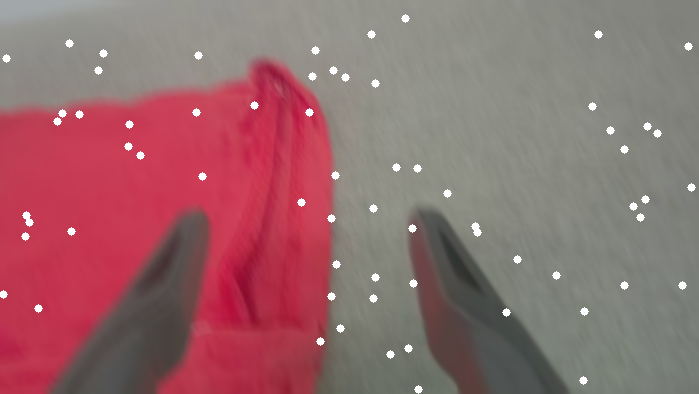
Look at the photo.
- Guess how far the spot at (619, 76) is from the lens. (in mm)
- 242 millimeters.
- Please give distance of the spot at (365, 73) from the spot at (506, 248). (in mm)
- 115 millimeters.
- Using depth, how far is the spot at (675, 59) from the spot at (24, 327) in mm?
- 317 millimeters.
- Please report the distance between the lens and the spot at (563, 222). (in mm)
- 203 millimeters.
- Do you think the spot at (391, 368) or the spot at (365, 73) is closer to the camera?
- The spot at (391, 368).
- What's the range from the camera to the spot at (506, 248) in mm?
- 198 millimeters.
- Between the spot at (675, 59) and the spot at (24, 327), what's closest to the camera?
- The spot at (24, 327).
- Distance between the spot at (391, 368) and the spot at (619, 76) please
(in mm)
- 175 millimeters.
